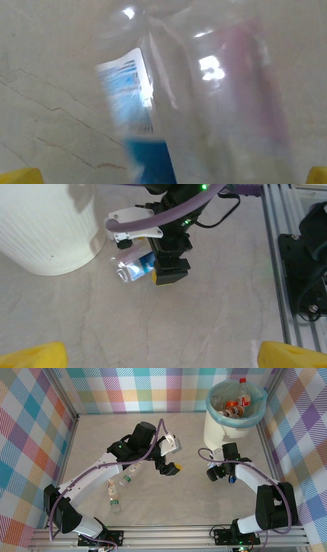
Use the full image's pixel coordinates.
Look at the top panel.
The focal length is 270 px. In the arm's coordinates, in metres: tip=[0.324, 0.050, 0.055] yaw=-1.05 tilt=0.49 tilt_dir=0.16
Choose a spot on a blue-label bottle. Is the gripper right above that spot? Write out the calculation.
Blue-label bottle: pixel (195, 121)
Going straight down, the gripper lands at: (174, 182)
Offset right in the image ≈ 0.019 m
Offset up in the image ≈ 0.015 m
Image right, in the arm's axes = (cos(yaw), sin(yaw)) = (cos(-1.05), sin(-1.05)) = (0.498, -0.867)
Image up, in the arm's axes = (-sin(yaw), cos(yaw)) = (0.867, 0.498)
Move = offset right × image right + offset up × image up = 0.019 × (0.498, -0.867) + 0.015 × (0.867, 0.498) = (0.022, -0.009) m
New position = tip + move = (0.324, 0.050) + (0.022, -0.009) = (0.346, 0.041) m
Distance to move = √(0.022² + (-0.009)²) = 0.024 m
Lined up (within 0.02 m)? 0.024 ≥ 0.02, so no
